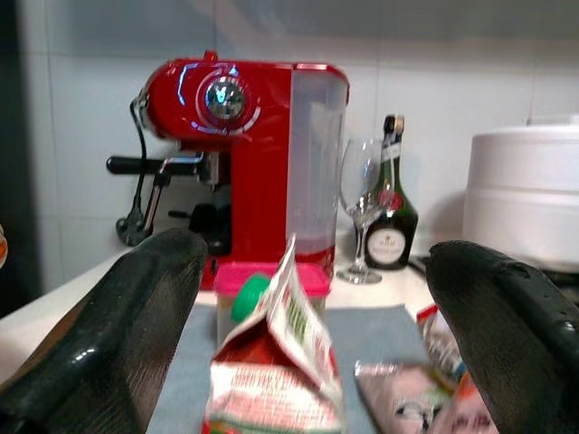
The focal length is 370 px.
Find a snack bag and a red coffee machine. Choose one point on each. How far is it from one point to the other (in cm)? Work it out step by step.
Snack bag: pixel (274, 368), depth ≈ 16.0 cm
Red coffee machine: pixel (256, 126), depth ≈ 42.2 cm
Gap across the image ≈ 17.1 cm
Depth gap = 42.2 − 16.0 = 26.2 cm
Total distance = √(gap across the image² + depth gap²) = √(17.1² + 26.2²) = 31.3 cm
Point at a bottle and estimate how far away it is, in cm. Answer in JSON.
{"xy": [391, 234], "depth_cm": 54.4}
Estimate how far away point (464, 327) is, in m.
0.085
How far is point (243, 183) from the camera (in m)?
0.435
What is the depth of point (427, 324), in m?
0.227
